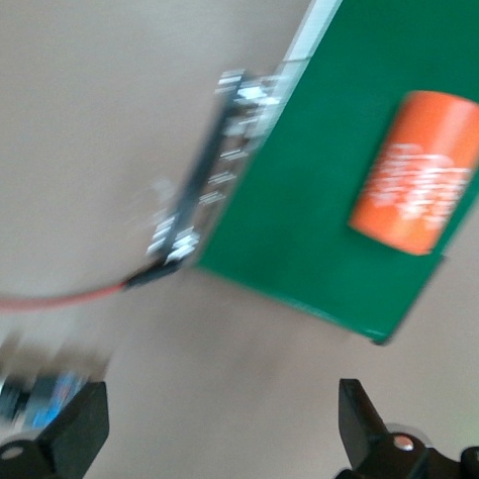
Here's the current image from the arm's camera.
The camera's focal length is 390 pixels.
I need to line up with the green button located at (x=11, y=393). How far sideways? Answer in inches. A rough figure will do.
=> Left: 7 inches
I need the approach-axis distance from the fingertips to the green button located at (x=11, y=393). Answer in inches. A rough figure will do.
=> Approx. 5 inches
